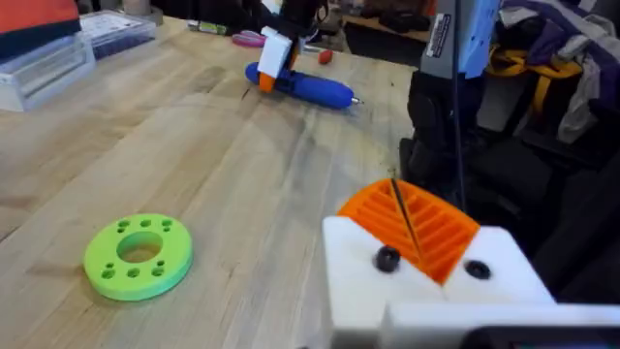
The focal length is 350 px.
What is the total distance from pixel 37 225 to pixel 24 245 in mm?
25

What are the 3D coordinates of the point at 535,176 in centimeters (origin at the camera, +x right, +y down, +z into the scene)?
(67.4, -0.4, 104.2)

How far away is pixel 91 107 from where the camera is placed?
525 millimetres

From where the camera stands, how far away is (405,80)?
0.806 m

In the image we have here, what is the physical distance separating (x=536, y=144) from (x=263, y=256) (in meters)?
1.011

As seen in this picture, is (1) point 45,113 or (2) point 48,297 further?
(1) point 45,113

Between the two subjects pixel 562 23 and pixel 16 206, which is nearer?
pixel 16 206

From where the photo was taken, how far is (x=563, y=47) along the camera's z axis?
4.518ft

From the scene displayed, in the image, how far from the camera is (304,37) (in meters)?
0.576

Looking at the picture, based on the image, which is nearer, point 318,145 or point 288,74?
point 318,145

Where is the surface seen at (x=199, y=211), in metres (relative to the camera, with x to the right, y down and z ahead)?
(-0.119, 0.037, 0.389)

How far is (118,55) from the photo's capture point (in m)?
0.682

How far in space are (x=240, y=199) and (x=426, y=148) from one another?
0.775 feet

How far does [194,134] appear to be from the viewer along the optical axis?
0.509 metres

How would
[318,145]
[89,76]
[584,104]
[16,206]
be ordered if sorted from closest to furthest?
[16,206] < [318,145] < [89,76] < [584,104]

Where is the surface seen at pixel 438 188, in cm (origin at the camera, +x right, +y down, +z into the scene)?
(16.6, 1.3, 44.7)

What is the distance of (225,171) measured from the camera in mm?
452

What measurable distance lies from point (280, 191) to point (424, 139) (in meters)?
0.191

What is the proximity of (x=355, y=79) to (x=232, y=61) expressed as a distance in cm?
26.6

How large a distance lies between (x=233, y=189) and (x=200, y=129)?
5.71 inches

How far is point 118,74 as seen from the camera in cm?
62.4

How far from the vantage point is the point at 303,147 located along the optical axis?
523 millimetres

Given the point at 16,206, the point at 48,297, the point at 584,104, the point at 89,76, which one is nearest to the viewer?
the point at 48,297
